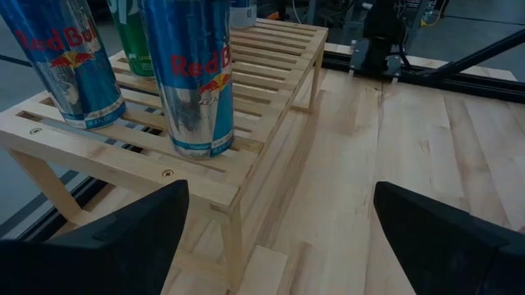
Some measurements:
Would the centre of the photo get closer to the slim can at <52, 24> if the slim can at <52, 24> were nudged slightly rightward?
yes
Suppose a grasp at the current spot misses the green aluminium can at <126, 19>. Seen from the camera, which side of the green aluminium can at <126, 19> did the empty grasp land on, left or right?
right
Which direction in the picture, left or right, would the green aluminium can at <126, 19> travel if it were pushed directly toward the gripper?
right
